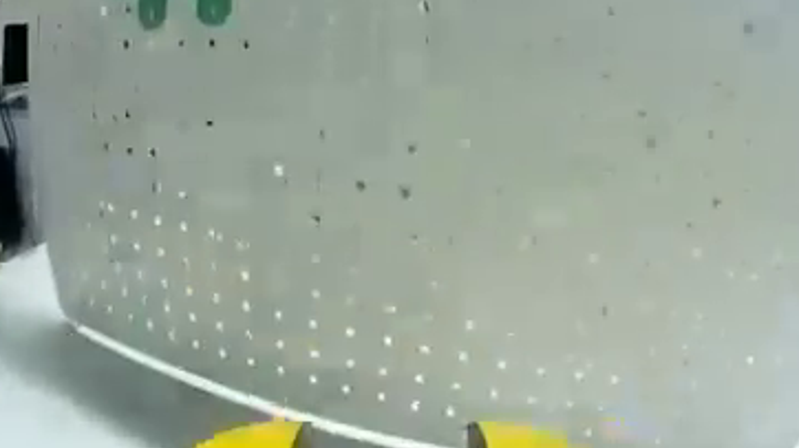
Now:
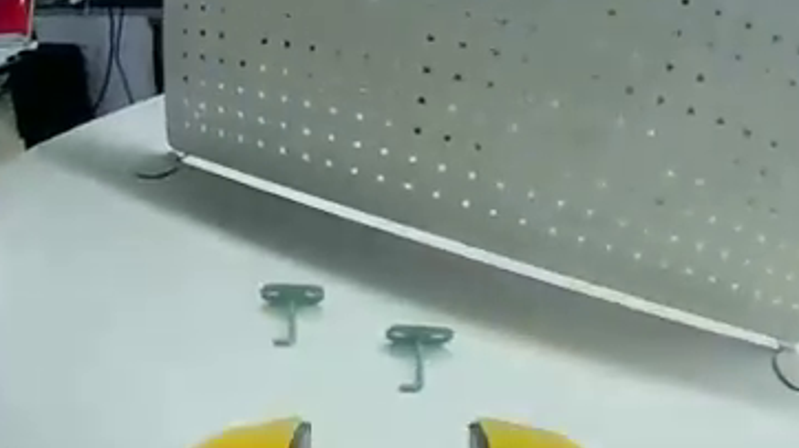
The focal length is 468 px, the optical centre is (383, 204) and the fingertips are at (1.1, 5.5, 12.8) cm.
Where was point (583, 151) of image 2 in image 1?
[521, 297]
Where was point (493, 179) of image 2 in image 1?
[414, 343]
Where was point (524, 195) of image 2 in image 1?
[454, 358]
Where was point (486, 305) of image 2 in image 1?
out of view
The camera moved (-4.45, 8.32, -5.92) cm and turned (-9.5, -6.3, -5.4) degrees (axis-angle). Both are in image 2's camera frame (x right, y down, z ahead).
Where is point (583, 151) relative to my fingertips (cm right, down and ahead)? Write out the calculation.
Match in image 1: (521, 297)
Lens distortion: too large to triangulate
Depth ≈ 33.3 cm
Right of the camera ≈ 15.3 cm
Down from the camera ≈ -4.1 cm
From the fingertips = (right, down, depth) - fingertips = (15.3, -4.1, 33.3) - (1.1, 5.5, 12.8) = (14.2, -9.6, 20.5) cm
Between the fingers? no
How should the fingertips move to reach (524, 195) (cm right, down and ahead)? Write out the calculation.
Match in image 1: (454, 358)
Lens distortion: too large to triangulate
Depth ≈ 36.8 cm
Right of the camera ≈ 11.4 cm
Down from the camera ≈ -0.7 cm
From the fingertips = (right, down, depth) - fingertips = (11.4, -0.7, 36.8) - (1.1, 5.5, 12.8) = (10.3, -6.2, 24.0) cm
Between the fingers? no
